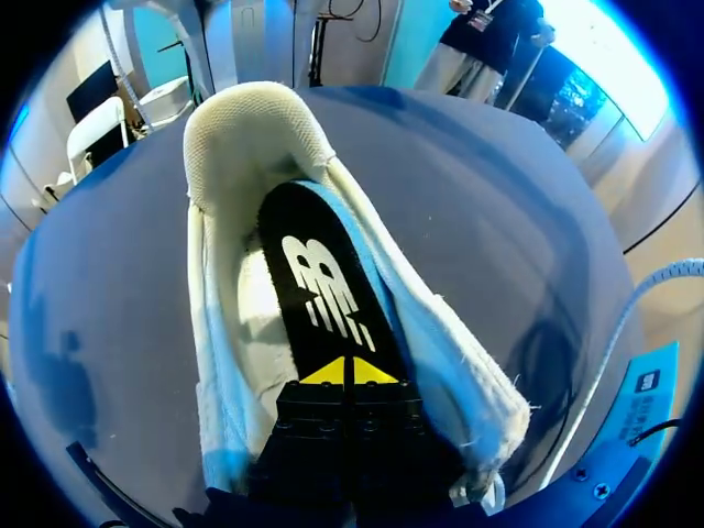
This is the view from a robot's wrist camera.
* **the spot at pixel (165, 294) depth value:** 14 centimeters
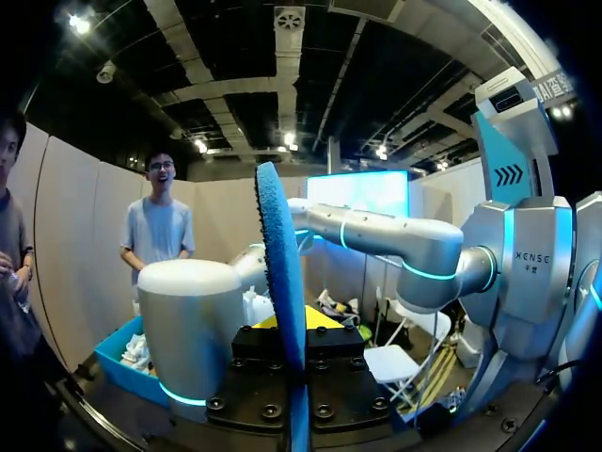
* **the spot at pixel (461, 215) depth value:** 223 centimeters
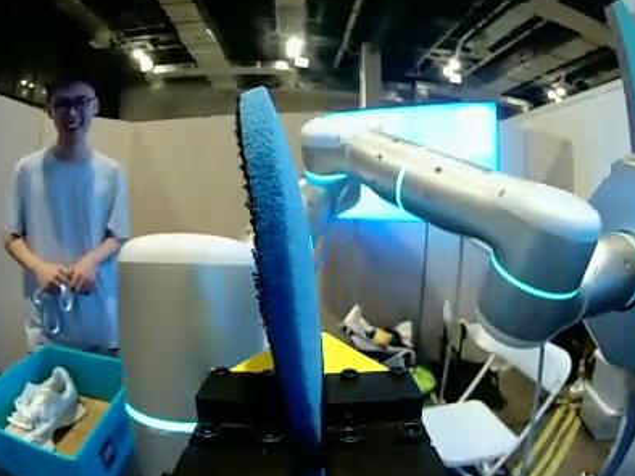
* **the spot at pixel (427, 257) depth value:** 224 centimeters
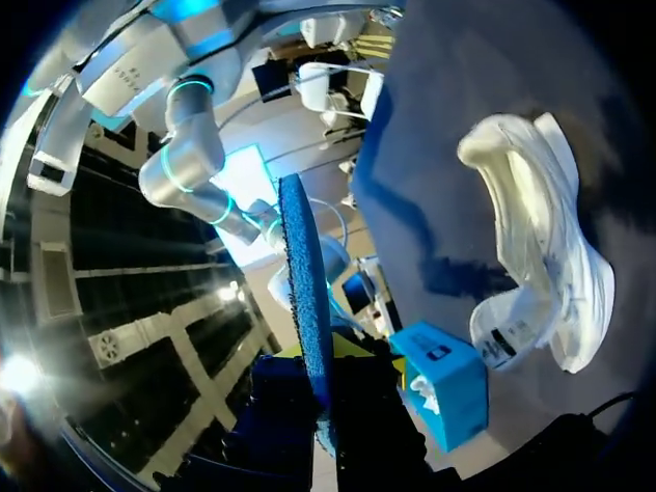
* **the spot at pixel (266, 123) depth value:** 218 centimeters
